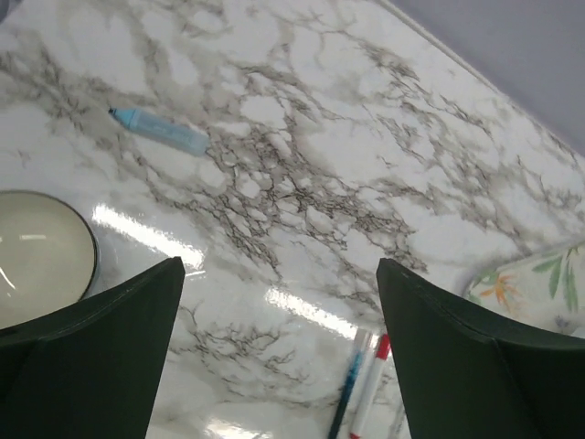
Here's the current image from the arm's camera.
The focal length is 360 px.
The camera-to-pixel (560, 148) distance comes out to twenty-four inches.
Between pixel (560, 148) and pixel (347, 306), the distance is nineteen inches.
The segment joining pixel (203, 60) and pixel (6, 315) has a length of thirteen inches.
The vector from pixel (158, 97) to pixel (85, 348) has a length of fourteen inches.
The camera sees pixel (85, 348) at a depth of three inches.
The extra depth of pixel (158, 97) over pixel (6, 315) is five inches.
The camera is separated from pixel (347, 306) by seventeen inches.
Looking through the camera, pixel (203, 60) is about sixteen inches away.
